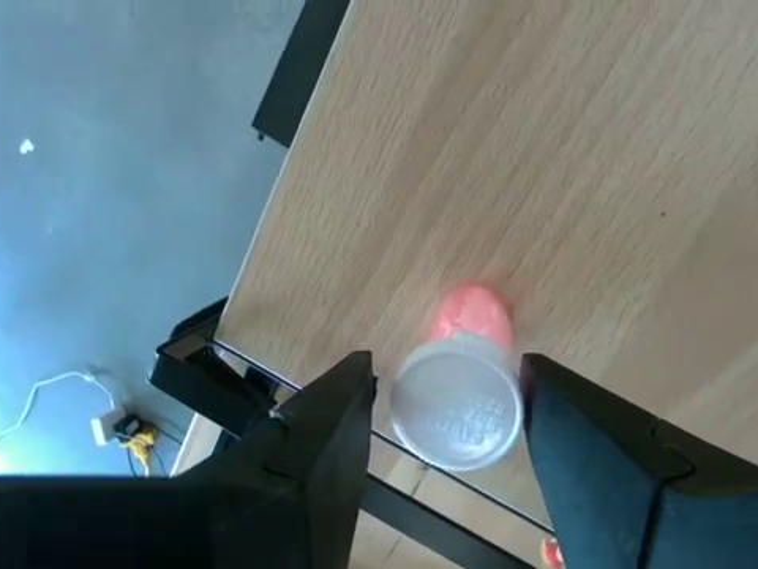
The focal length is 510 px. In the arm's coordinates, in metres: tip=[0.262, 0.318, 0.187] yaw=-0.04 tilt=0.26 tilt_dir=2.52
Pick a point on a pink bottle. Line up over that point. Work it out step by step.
Pink bottle: pixel (457, 380)
Spot straight below the gripper: (456, 378)
Error right in the image ≈ 0.001 m
Error up in the image ≈ 0.002 m
Image right, in the arm's axes = (cos(yaw), sin(yaw)) = (cos(-0.04), sin(-0.04)) = (0.999, -0.040)
Image up, in the arm's axes = (-sin(yaw), cos(yaw)) = (0.040, 0.999)
Move = error right × image right + error up × image up = 0.001 × (0.999, -0.040) + 0.002 × (0.040, 0.999) = (0.001, 0.002) m
Target = tip + move = (0.262, 0.318) + (0.001, 0.002) = (0.263, 0.320) m
Distance to move = √(0.001² + 0.002²) = 0.002 m
Lined up before moving (within 0.02 m)? 0.002 < 0.02, so yes
